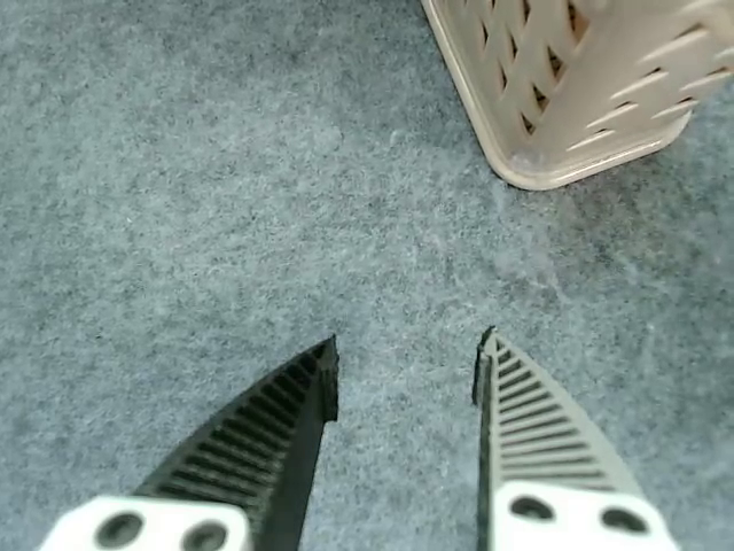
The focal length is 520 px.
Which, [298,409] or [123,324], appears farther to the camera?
[123,324]

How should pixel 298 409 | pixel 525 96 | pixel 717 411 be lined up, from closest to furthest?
pixel 298 409
pixel 525 96
pixel 717 411

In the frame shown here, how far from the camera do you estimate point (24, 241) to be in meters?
0.189

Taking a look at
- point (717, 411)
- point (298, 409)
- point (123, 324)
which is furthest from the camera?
point (123, 324)

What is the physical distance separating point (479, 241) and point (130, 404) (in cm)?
13.0

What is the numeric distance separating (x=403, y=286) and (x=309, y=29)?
103mm

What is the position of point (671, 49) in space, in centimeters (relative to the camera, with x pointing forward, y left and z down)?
(10.4, -6.1, -4.5)

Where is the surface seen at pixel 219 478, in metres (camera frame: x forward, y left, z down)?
(0.084, 0.024, 0.033)

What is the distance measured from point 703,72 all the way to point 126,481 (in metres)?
0.201

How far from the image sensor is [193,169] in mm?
188

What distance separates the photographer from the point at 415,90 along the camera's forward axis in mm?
186

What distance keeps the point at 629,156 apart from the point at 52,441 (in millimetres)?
215

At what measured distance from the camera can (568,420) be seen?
0.091 meters

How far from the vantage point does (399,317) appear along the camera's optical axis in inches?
6.80

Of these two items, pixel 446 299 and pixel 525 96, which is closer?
pixel 525 96

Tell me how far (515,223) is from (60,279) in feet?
0.527

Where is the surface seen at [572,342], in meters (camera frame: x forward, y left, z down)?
(0.166, -0.066, 0.022)

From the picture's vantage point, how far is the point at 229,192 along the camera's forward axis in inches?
7.30

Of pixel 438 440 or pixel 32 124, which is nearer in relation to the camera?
pixel 438 440

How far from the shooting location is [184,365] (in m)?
0.176

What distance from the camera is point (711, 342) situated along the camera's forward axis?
6.39 inches

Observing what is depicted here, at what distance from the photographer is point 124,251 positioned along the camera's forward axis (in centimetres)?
18.5
